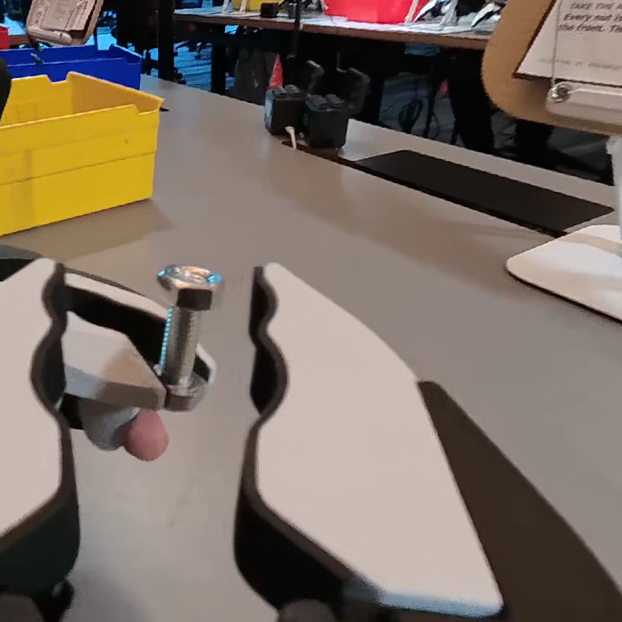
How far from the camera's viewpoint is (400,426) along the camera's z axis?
9.1 centimetres

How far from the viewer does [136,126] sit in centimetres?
52.8

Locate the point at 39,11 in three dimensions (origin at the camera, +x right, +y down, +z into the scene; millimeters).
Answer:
(-643, -717, 1246)

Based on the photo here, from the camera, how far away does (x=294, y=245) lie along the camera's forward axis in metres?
0.529

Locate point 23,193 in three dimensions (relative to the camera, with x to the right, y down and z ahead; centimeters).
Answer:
(-26.0, -10.9, 47.6)

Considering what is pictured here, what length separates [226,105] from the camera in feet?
3.312

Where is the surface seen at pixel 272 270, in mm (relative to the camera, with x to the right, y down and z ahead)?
(-10, -9, 125)

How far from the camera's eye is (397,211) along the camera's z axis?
620mm

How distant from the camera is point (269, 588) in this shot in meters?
0.078

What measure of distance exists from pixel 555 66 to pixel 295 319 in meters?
0.393

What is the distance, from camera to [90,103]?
63.7 centimetres

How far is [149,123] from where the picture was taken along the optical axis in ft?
1.769

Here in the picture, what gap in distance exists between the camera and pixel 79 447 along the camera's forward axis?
28.5cm
